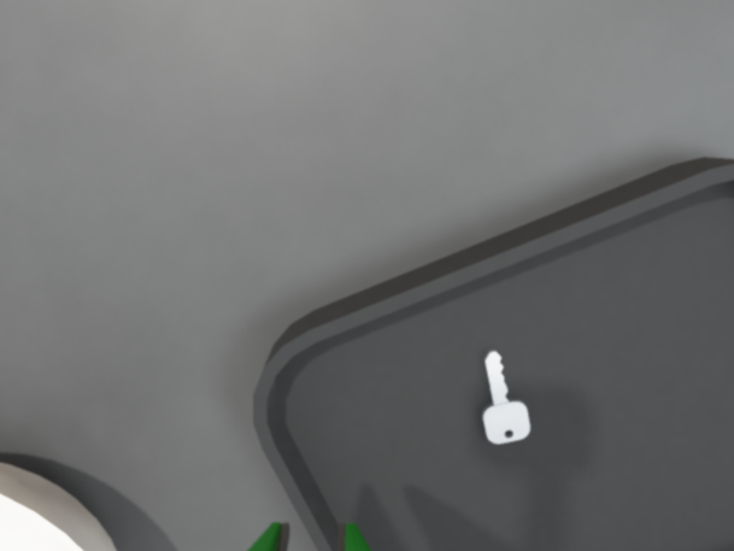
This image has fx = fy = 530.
**What's the range from the camera to the spot at (223, 80)?**
about 193 millimeters

**Estimate how far from the lens the tray at (583, 369) is.**
about 221 millimeters

**The spot at (254, 538) vs the spot at (420, 304): how much deeper into the scene is the first?**
about 34 millimeters

**distance from camera to the spot at (332, 13)?**
about 188 millimeters

**depth from camera for the key at (503, 406)**
about 223 millimeters

**Depth estimate for the spot at (622, 309), please.**
about 214 millimeters

